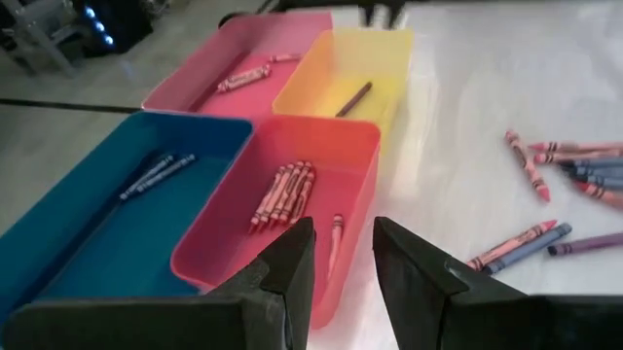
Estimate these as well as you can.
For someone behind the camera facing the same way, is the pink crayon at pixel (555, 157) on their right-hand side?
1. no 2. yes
2
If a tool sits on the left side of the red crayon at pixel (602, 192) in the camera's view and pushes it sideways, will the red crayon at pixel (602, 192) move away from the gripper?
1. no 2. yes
2
